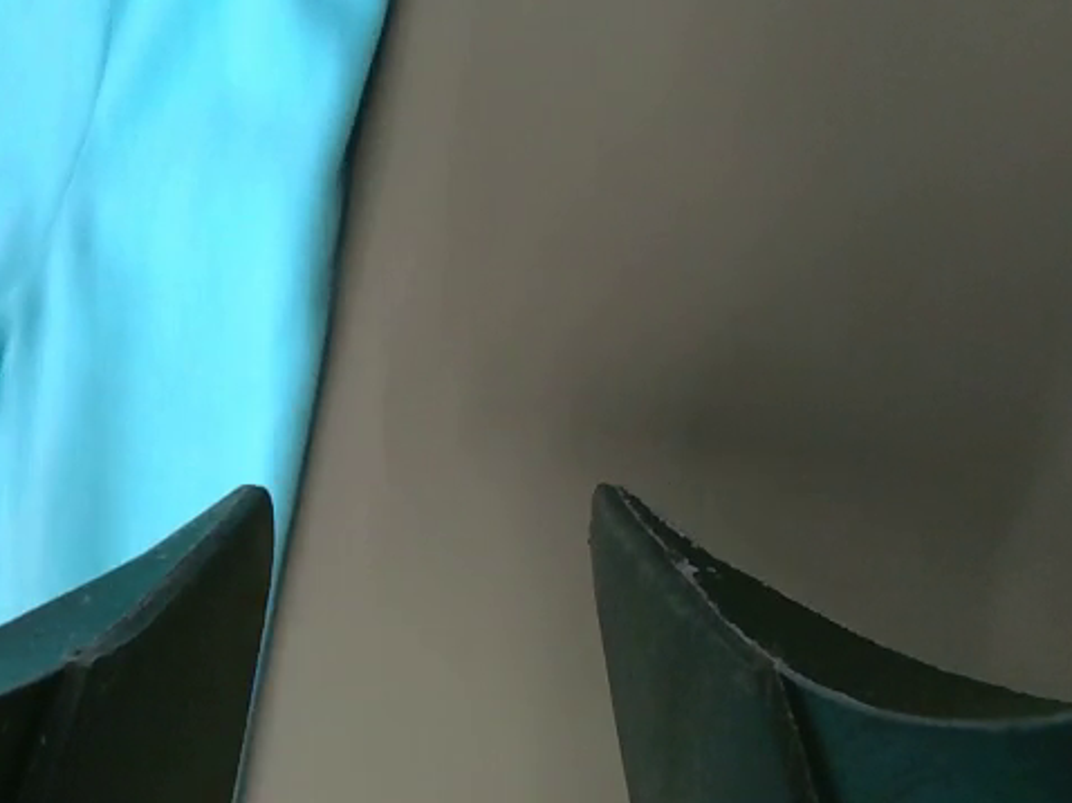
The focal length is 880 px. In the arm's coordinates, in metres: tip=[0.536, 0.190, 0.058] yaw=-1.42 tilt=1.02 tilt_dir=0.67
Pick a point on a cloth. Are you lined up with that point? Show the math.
Cloth: at (135, 23)
Where the gripper would land if lowered vertically: (531, 482)
Gap right in the image ~ -0.100 m
Gap up in the image ~ 0.104 m
Image right, in the arm's axes = (cos(yaw), sin(yaw)) = (cos(-1.42), sin(-1.42)) = (0.150, -0.989)
Image up, in the arm's axes = (-sin(yaw), cos(yaw)) = (0.989, 0.150)
Move = gap right * image right + gap up * image up = -0.100 * (0.150, -0.989) + 0.104 * (0.989, 0.150) = (0.088, 0.115) m
Target = tip + move = (0.536, 0.190) + (0.088, 0.115) = (0.624, 0.305) m
Distance to move = sqrt(0.088**2 + 0.115**2) = 0.145 m
Lined up (within 0.02 m)? 0.145 >= 0.02, so no
